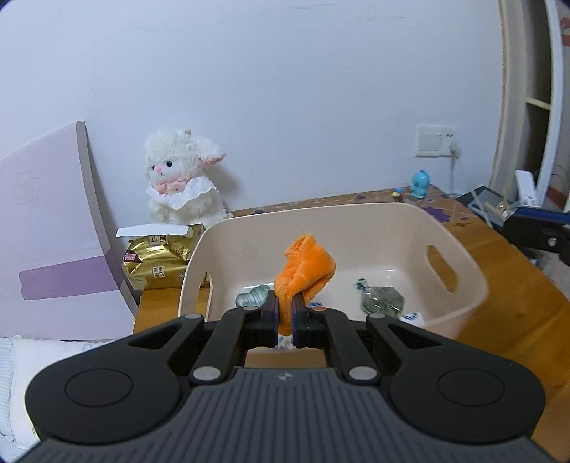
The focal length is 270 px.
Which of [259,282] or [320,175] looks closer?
[259,282]

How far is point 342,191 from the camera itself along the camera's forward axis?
656mm

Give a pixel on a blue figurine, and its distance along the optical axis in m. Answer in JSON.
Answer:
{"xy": [420, 183], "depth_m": 0.598}

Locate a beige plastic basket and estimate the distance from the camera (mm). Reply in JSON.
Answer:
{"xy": [392, 228], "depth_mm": 370}

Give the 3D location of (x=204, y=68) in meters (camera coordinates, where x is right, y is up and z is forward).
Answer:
(-0.162, 0.330, 0.439)

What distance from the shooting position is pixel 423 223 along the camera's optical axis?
33.1 centimetres

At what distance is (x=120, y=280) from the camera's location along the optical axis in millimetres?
550

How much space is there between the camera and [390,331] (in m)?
0.08

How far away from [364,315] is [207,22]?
59.1 cm

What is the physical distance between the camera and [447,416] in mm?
39

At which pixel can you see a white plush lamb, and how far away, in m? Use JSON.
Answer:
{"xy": [185, 175], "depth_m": 0.444}

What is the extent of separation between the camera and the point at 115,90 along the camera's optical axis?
0.41 m

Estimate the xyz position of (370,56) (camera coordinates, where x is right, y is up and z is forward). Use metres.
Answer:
(0.192, 0.401, 0.481)

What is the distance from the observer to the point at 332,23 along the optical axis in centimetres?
43.0

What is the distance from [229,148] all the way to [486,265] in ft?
1.88

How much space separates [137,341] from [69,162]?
55.8 cm

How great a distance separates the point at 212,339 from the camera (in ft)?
0.26

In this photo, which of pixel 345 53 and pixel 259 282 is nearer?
pixel 259 282

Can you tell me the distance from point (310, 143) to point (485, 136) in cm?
61.3

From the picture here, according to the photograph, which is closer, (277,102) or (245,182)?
(277,102)

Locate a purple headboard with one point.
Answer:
(53, 249)

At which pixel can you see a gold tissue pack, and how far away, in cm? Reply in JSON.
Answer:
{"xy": [160, 259], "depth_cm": 39.6}
